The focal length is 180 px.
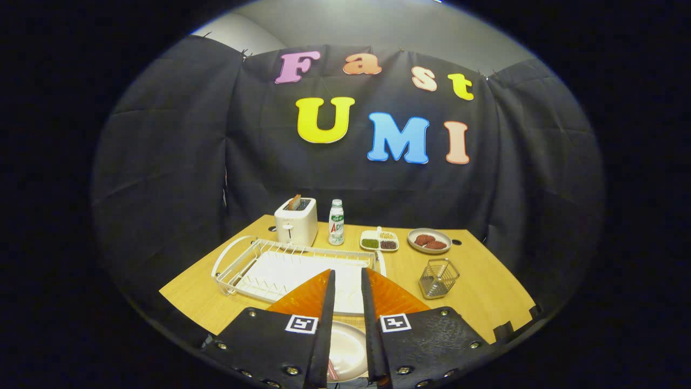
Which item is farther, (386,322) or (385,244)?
(385,244)

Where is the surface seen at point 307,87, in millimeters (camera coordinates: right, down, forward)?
(-248, -761, 806)

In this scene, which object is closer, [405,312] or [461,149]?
[405,312]

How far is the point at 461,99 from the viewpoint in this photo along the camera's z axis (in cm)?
82.3

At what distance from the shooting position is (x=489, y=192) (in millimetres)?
891

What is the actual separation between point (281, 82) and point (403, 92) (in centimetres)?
74.7

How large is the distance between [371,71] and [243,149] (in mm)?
952

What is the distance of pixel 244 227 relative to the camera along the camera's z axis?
3.191 feet

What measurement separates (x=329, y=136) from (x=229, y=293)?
2.965 ft

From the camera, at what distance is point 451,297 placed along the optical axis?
356 mm

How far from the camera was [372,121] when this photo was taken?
2.853 ft

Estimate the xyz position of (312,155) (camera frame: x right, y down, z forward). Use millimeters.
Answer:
(-198, -280, 902)

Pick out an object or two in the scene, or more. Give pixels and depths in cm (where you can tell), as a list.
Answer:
- white toaster (295, 221): 54.8 cm
- table (485, 287): 35.3 cm
- green-labelled bottle (337, 222): 63.3 cm
- metal mesh basket (438, 278)
- pale round plate (347, 345)
- white wire dish rack (232, 259)

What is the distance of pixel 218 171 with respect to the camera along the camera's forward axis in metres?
0.801

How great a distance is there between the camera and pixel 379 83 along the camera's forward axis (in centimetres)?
81.2

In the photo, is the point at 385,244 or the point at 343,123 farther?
the point at 343,123

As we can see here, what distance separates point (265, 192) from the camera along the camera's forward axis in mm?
935

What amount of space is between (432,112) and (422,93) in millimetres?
162
